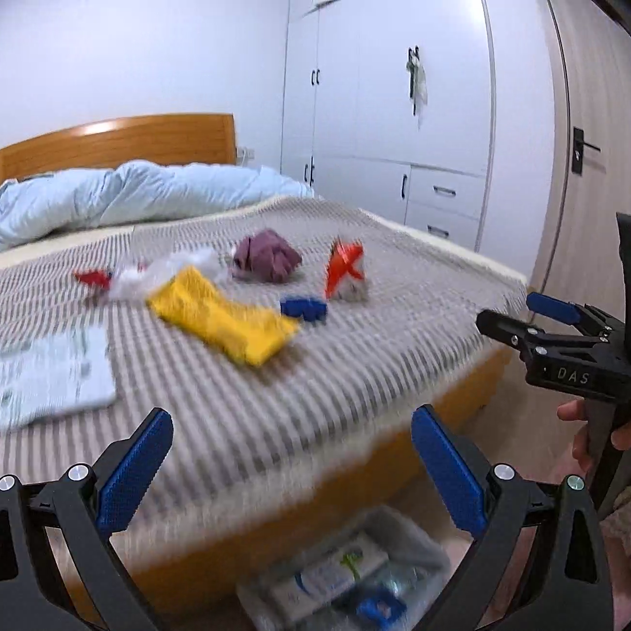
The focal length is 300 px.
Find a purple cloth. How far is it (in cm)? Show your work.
Location: (263, 255)
Opposite edges: (251, 275), (283, 238)
Span in pixels = √((283 - 251)² + (275 - 238)²) = 49 px
Actual span ≈ 7.6 cm
Distance = focal length × actual span / span in pixels = 300 × 7.6 / 49 = 46.5 cm
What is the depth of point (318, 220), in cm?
90.7
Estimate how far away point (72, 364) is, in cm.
22.9
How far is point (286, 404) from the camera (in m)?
0.224
